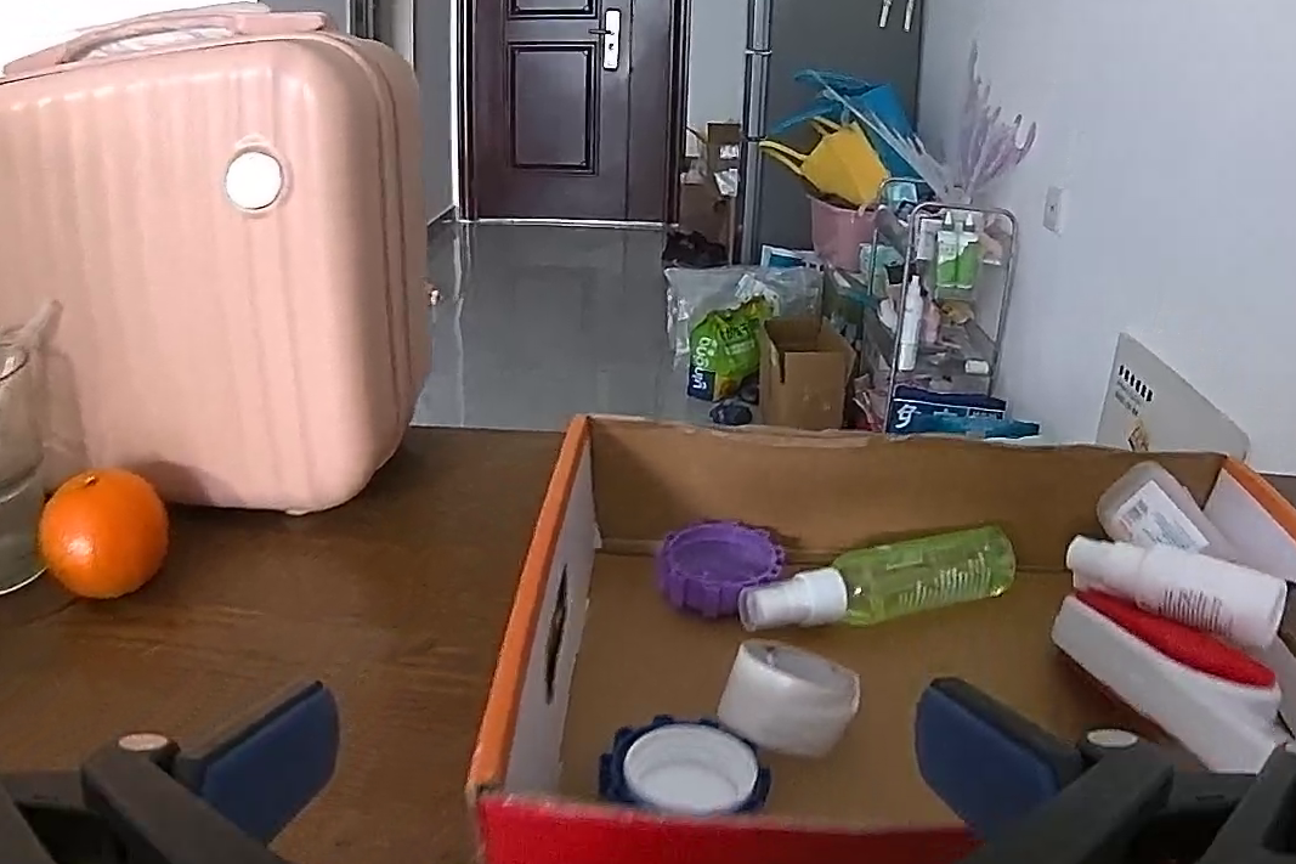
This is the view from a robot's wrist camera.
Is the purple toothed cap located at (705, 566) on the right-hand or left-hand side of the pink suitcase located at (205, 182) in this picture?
Right
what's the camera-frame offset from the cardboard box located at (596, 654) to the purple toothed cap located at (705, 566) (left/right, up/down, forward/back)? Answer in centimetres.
4.5 cm to the right, 3.3 cm up, 2.3 cm forward
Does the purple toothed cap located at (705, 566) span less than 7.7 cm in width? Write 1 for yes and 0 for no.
1
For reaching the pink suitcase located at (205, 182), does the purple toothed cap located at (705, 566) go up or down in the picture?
Up
